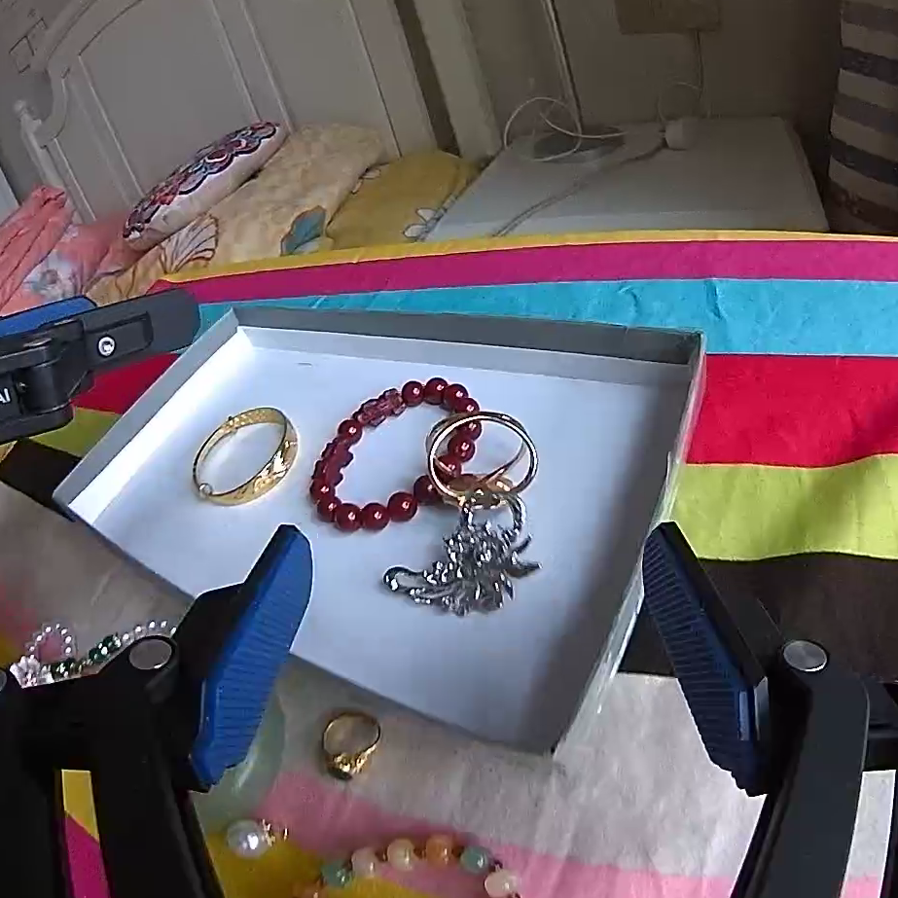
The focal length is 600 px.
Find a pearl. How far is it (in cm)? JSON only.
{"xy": [248, 840], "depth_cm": 13.9}
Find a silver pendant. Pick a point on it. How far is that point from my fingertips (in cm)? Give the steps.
Where the fingertips would meet: pixel (481, 552), depth ≈ 12.9 cm
Silver pendant: pixel (481, 562), depth ≈ 20.2 cm
Forward = object depth − fingertip depth = 20.2 − 12.9 = 7.3 cm
Right of the fingertips ≈ 0.0 cm
Down from the fingertips ≈ 2.5 cm
Straight-line distance = √(forward² + right² + down²) = √(7.3² + 0.0² + 2.5²) = 7.7 cm
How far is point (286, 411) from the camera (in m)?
0.320
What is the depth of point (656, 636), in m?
0.175
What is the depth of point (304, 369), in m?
0.347
